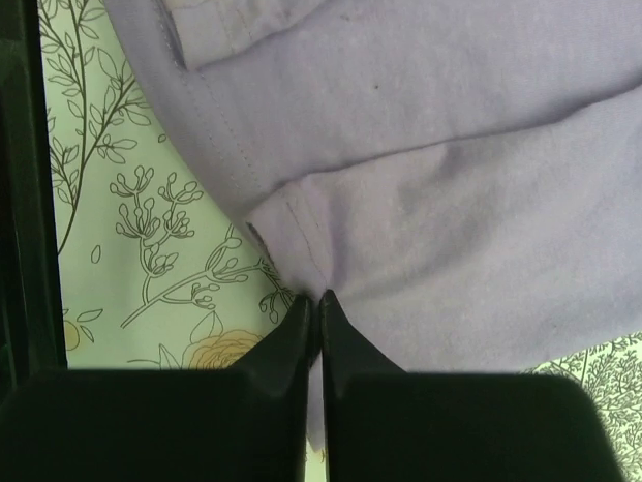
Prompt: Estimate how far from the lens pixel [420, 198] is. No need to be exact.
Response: About 6 in from the camera.

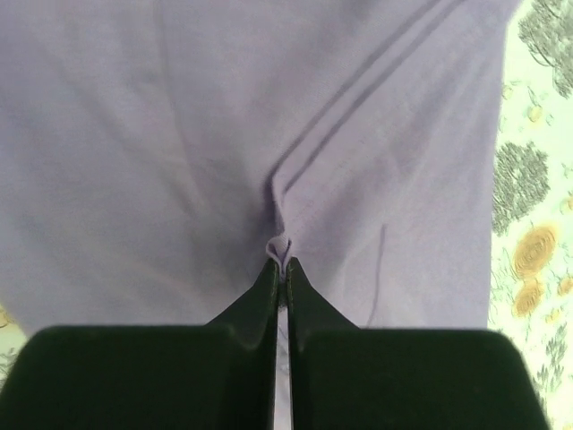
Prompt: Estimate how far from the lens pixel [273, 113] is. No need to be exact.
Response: About 5 in from the camera.

